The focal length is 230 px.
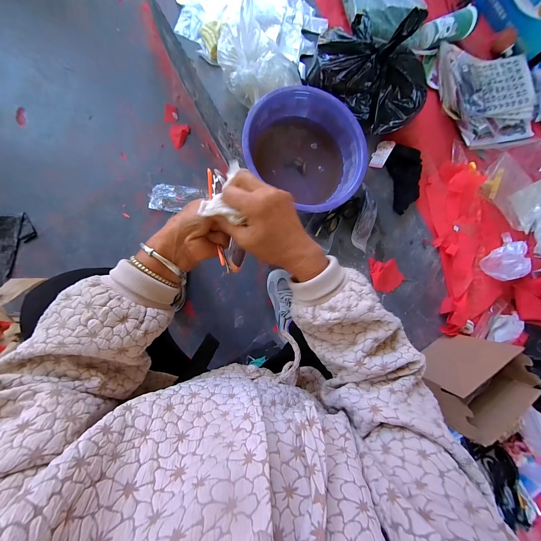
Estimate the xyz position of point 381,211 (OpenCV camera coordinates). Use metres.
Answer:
(0.328, -0.176, 0.675)

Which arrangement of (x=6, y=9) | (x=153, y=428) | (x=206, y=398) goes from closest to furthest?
(x=153, y=428)
(x=206, y=398)
(x=6, y=9)

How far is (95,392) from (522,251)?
0.986 metres

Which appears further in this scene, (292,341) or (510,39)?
(510,39)

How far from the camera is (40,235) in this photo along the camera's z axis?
0.661 metres

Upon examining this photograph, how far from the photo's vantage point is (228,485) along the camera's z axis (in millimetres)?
141

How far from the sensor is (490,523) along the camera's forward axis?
15.6cm

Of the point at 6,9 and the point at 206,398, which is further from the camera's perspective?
the point at 6,9

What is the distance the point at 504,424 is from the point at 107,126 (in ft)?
4.557

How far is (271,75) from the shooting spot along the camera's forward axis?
520 millimetres

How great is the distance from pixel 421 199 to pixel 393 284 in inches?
10.79

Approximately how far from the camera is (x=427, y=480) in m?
0.175

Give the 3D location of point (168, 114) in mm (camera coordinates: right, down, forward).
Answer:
(-338, -517, 754)

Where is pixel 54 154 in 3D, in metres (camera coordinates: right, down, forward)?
(-0.659, -0.353, 0.694)

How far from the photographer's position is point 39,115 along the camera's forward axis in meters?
0.706

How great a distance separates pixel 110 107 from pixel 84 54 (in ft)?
0.647

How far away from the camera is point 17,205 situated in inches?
26.00

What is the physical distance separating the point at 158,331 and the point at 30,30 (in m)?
1.156

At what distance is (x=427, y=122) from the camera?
0.690m

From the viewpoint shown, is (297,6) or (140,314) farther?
(297,6)

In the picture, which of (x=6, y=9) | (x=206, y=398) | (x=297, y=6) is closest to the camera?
(x=206, y=398)

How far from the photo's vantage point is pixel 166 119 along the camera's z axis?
752 mm

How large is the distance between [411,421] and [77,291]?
0.334m
